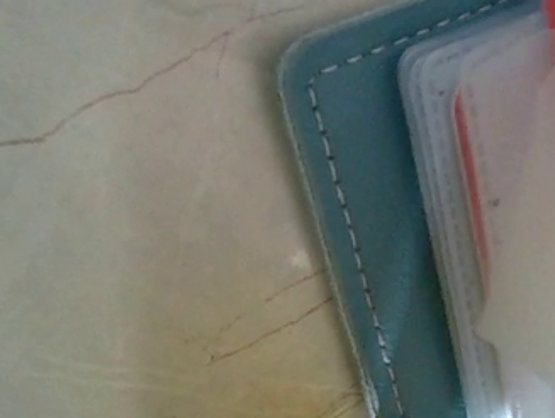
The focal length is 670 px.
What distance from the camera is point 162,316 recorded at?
7.5 centimetres

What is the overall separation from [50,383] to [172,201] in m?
0.023

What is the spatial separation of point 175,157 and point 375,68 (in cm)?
2.4

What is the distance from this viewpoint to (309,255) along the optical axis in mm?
80

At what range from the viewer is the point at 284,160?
76 millimetres

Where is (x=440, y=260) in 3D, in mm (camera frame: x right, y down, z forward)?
(20, 6, 80)

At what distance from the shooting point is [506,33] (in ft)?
0.228

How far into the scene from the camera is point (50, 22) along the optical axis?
0.063 meters

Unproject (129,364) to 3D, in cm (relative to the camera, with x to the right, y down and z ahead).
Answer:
(-1.6, 1.7, 7.5)

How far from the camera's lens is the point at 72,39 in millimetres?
64

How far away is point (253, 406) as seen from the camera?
0.083 metres

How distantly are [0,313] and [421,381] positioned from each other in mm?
52

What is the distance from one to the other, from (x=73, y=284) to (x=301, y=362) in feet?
0.098

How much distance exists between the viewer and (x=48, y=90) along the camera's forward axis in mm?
64

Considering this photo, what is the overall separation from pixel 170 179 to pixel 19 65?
18 millimetres

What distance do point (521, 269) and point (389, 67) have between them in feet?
0.096

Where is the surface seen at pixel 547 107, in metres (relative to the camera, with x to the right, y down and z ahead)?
(0.030, -0.011, 0.072)

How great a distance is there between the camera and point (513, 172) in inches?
2.90
